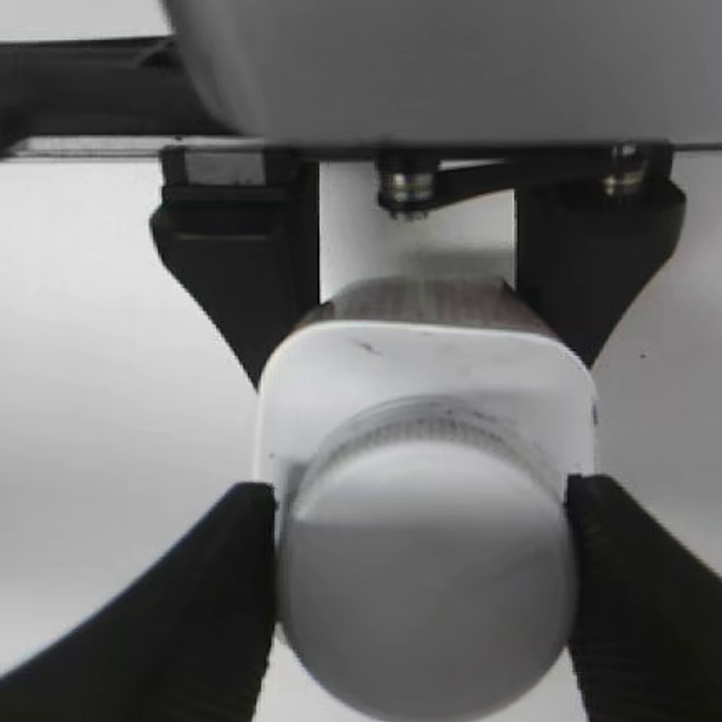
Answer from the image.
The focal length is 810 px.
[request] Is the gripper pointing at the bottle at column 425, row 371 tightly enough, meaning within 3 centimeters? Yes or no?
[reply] Yes
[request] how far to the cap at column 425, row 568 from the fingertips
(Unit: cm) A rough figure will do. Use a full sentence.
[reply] From the end effector fingertips to the cap at column 425, row 568 it is 2 centimeters.
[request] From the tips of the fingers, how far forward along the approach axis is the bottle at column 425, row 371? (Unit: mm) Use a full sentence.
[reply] Only counting the approach direction, the bottle at column 425, row 371 is forward of the fingertip plane by 17 millimeters.
